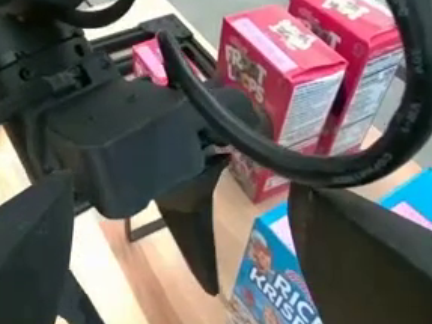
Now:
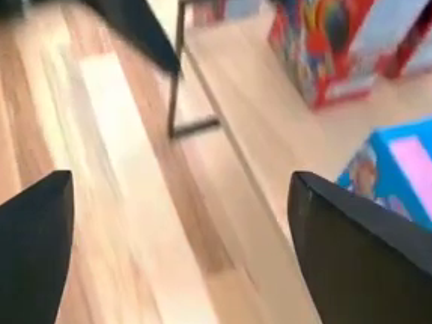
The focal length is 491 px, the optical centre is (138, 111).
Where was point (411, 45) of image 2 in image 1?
[331, 133]
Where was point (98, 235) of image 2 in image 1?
out of view
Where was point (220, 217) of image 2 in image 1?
[187, 315]
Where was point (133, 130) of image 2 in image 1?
[91, 237]
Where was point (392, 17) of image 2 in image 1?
[306, 115]
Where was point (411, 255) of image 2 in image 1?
on the gripper
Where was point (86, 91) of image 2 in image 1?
hidden
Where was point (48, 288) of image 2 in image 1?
on the gripper
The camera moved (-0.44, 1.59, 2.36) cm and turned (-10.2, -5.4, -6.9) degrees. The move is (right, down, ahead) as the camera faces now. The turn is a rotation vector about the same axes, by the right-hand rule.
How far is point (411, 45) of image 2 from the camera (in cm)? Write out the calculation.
Same point in image 1: (331, 133)
Lens distortion: small
Corrected for the turn = (331, 133) rotated by (10.2, 5.4, 6.9) degrees = (389, 72)
Disparity in y = 72 − 45 = 27 px
Pixels from centre = 72 − 111 = -39 px
Depth = (focal length × move down − pixels from centre × move ahead) ÷ disparity = (491 × 1.59 − (-39) × 2.36) ÷ 27 = (780.69 − (-92.04)) ÷ 27 = 872.73 ÷ 27 = 32.3 cm
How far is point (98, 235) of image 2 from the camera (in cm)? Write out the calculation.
Same point in image 1: out of view, so can't triangulate
Depth by eye ≈ 44.2 cm
